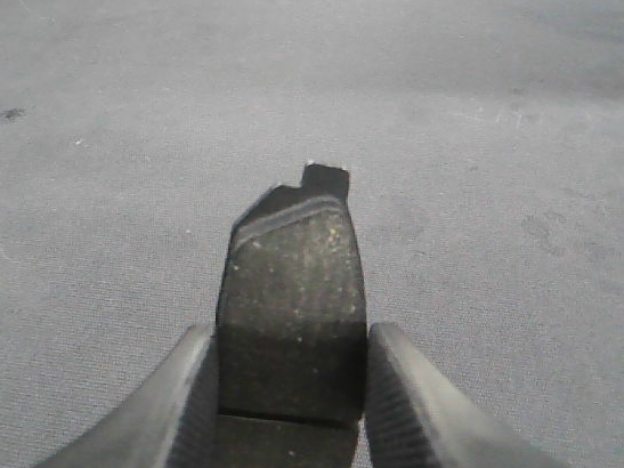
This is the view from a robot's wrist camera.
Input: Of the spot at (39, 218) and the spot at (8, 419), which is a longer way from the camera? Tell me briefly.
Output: It would be the spot at (39, 218).
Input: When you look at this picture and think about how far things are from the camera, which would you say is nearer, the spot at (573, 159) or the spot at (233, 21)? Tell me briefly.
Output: The spot at (573, 159), I think.
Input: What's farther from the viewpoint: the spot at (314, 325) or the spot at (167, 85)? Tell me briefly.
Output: I'd go with the spot at (167, 85).
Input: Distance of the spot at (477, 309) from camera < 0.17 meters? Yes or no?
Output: no
